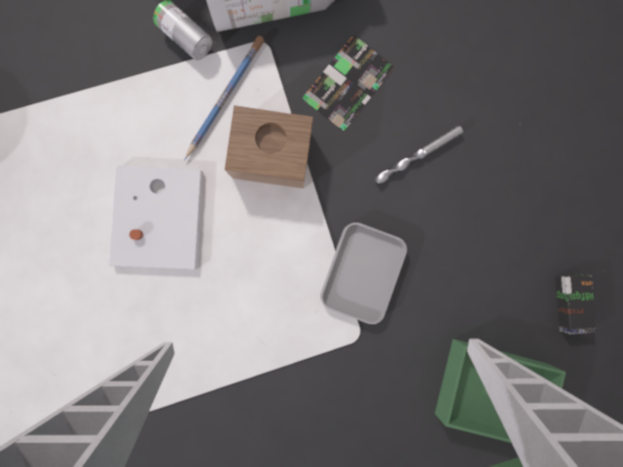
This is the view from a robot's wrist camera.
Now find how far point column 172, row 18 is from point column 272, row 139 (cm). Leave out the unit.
14.7
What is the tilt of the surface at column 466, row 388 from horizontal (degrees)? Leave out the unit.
0
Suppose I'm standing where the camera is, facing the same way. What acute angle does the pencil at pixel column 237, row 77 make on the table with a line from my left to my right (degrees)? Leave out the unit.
59
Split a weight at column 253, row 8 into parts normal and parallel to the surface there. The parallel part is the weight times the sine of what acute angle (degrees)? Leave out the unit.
71
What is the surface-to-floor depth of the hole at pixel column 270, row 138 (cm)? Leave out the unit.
0.7
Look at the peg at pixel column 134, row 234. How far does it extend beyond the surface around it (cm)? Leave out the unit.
0.7
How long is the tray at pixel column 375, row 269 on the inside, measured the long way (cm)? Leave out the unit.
8.5
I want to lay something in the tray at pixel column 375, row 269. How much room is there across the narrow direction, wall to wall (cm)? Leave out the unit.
6.1
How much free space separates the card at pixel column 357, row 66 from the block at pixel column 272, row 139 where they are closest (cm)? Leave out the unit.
2.1
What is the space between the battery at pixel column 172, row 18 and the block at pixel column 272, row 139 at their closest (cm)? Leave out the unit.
7.1
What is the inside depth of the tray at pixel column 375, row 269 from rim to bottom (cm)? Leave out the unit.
0.8
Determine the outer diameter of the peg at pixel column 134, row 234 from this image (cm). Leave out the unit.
1.0
